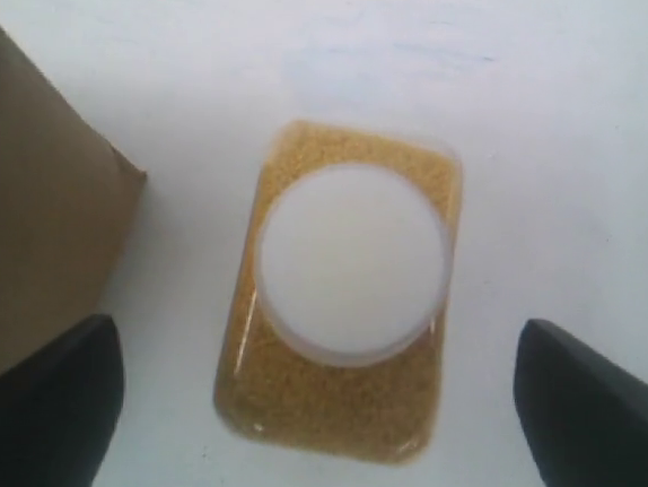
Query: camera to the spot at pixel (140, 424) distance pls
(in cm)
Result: 25.1 cm
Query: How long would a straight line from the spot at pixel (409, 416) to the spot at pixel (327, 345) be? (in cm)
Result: 3.6 cm
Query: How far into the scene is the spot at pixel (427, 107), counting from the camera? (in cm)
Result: 28.6 cm
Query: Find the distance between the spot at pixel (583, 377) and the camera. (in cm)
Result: 9.6 cm
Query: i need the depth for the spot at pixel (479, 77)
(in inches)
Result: 11.4 in
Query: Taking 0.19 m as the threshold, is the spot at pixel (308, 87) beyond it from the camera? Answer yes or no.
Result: yes
